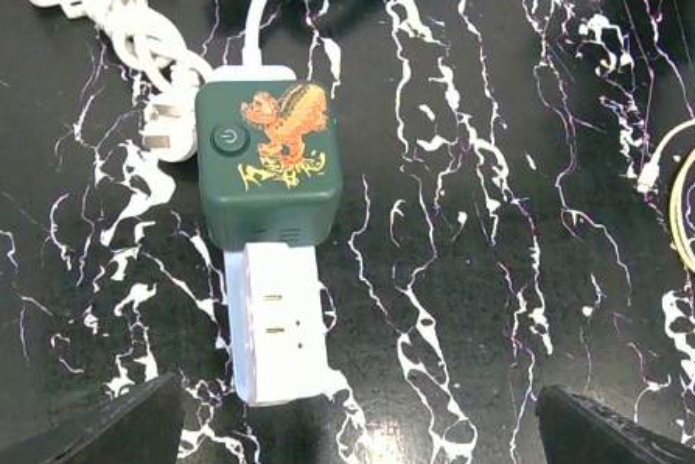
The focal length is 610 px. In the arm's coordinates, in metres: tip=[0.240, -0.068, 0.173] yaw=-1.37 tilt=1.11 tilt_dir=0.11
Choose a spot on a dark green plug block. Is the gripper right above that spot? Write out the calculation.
Dark green plug block: pixel (268, 151)
Going straight down, the gripper lands at: (305, 430)
Error right in the image ≈ -0.027 m
Error up in the image ≈ 0.105 m
Image right, in the arm's axes = (cos(yaw), sin(yaw)) = (cos(-1.37), sin(-1.37)) = (0.199, -0.980)
Image up, in the arm's axes = (-sin(yaw), cos(yaw)) = (0.980, 0.199)
Move = error right × image right + error up × image up = -0.027 × (0.199, -0.980) + 0.105 × (0.980, 0.199) = (0.098, 0.047) m
Goal = tip + move = (0.240, -0.068) + (0.098, 0.047) = (0.338, -0.021) m
Length of the move = √(0.098² + 0.047²) = 0.109 m
Lined up (within 0.02 m)? 0.109 ≥ 0.02, so no
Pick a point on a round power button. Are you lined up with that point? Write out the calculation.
Round power button: pixel (230, 139)
Going straight down, the gripper lands at: (305, 430)
Error right in the image ≈ -0.041 m
Error up in the image ≈ 0.107 m
Image right, in the arm's axes = (cos(yaw), sin(yaw)) = (cos(-1.37), sin(-1.37)) = (0.199, -0.980)
Image up, in the arm's axes = (-sin(yaw), cos(yaw)) = (0.980, 0.199)
Move = error right × image right + error up × image up = -0.041 × (0.199, -0.980) + 0.107 × (0.980, 0.199) = (0.097, 0.061) m
Goal = tip + move = (0.240, -0.068) + (0.097, 0.061) = (0.337, -0.007) m
Length of the move = √(0.097² + 0.061²) = 0.115 m
Lined up (within 0.02 m)? 0.115 ≥ 0.02, so no
